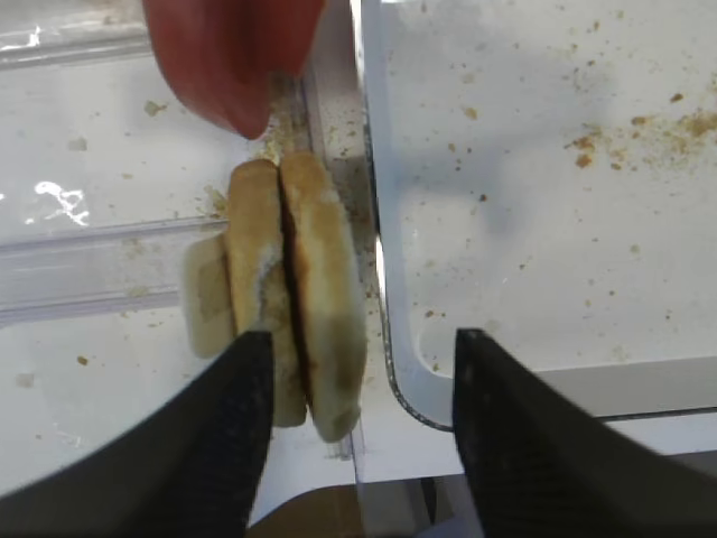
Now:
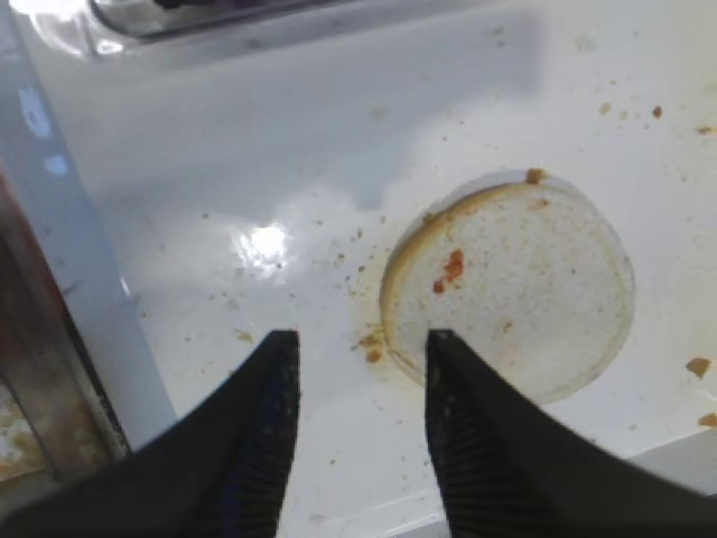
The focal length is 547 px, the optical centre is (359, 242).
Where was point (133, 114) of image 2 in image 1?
out of view
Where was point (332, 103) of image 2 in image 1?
out of view
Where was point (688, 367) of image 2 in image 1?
out of view
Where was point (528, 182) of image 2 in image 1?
out of view
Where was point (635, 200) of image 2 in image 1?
out of view
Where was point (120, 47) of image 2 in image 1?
out of view
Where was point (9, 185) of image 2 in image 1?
out of view
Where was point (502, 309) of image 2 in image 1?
out of view
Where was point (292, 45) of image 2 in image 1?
out of view
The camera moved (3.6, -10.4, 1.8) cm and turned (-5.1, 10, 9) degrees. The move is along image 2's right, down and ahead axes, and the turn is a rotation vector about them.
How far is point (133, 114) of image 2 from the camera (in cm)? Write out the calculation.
In image 1: out of view, so can't triangulate
Estimated depth: about 15.9 cm
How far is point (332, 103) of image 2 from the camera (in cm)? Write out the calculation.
In image 1: out of view, so can't triangulate
Estimated depth: about 16.9 cm
